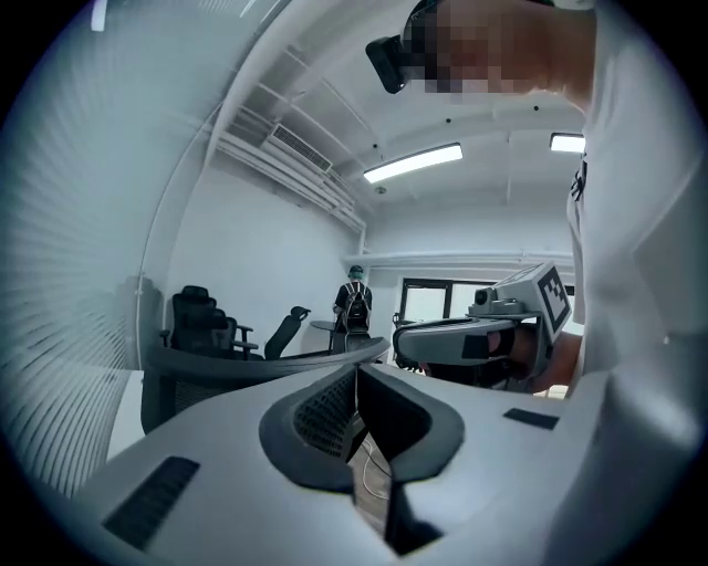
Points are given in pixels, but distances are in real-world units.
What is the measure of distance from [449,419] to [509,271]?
3.028m

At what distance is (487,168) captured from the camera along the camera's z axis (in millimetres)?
1643

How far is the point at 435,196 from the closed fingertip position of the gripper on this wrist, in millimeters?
3063

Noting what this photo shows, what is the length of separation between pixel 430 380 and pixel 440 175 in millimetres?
2788

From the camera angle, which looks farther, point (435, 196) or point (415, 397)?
point (435, 196)

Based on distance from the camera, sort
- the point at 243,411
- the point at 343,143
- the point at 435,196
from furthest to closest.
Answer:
the point at 435,196
the point at 343,143
the point at 243,411

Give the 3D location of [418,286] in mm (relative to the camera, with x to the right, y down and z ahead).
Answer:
(1106, 81, 2793)

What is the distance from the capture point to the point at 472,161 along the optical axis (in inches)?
64.39

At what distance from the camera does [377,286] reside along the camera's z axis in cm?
307.3

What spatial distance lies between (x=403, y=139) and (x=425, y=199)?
47.27 inches

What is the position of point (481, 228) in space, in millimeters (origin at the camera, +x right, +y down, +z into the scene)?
(1936, -828, 2130)

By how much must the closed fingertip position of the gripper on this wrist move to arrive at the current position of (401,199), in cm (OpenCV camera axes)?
(80.3, -151.9, 260.7)

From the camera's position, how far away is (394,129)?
1.496 meters

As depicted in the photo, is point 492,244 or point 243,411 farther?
point 492,244

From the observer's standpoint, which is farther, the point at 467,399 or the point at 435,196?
the point at 435,196

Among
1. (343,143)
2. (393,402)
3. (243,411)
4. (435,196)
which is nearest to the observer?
(243,411)

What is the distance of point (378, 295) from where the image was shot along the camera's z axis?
9.998ft

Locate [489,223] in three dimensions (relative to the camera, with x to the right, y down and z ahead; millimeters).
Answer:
(2048, -893, 2066)

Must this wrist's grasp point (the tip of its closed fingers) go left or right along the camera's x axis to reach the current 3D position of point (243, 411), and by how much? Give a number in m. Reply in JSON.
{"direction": "left", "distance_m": 0.058}

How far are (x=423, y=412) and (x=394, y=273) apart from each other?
2966 millimetres

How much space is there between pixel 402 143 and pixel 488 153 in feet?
3.633

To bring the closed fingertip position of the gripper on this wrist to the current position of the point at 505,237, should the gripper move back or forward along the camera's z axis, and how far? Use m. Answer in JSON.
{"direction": "forward", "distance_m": 1.826}

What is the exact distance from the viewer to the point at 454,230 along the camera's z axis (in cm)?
236.0

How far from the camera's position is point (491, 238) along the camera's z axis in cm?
204.6

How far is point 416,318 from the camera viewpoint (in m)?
2.791

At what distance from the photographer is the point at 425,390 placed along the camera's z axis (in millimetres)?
74

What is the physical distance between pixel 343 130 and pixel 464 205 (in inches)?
83.27
